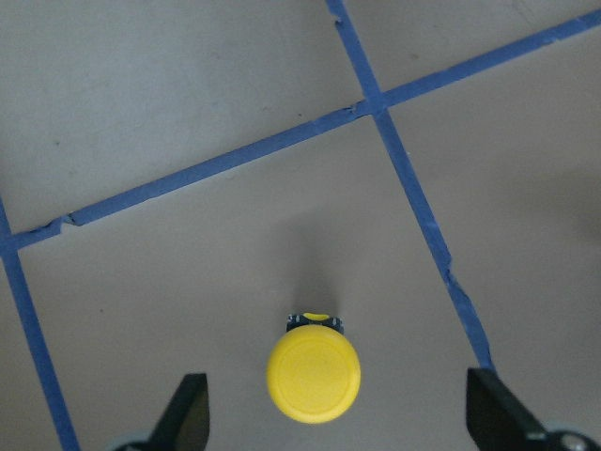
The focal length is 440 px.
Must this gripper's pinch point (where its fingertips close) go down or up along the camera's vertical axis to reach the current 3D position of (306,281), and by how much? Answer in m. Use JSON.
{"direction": "up", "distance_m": 0.025}

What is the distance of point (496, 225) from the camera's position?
0.258 metres

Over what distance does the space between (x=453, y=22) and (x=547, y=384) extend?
0.224 meters

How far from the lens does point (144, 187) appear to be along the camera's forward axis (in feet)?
0.879

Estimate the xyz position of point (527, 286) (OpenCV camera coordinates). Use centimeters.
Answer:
(13.0, 3.5, 25.3)

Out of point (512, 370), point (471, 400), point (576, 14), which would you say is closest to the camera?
point (471, 400)

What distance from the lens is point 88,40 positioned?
280mm

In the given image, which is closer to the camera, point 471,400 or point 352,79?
point 471,400

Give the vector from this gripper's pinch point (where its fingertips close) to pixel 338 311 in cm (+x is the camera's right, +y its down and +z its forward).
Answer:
(0.9, -0.7, 9.5)

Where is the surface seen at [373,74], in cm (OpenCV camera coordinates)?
(4.4, -9.4, 27.1)

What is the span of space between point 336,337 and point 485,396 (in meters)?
0.067

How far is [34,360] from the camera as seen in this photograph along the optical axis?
0.847ft

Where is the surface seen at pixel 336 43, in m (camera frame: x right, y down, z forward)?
(0.021, -0.114, 0.274)

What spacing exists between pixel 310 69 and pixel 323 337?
170 mm

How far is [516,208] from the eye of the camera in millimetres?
258

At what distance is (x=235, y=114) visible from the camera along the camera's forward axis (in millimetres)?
271

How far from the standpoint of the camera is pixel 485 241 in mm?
257

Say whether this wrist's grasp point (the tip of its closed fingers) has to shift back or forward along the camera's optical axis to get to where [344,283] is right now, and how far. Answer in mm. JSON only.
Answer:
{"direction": "forward", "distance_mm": 97}

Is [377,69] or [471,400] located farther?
[377,69]

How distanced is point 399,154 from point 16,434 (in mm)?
281

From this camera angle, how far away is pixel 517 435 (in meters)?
0.111

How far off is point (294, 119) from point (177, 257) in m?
0.110

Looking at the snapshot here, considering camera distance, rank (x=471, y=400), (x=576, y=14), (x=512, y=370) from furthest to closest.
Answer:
(x=576, y=14)
(x=512, y=370)
(x=471, y=400)

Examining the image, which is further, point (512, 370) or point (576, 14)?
point (576, 14)

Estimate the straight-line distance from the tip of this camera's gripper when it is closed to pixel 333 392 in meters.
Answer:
0.022

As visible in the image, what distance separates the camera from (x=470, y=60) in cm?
26.9
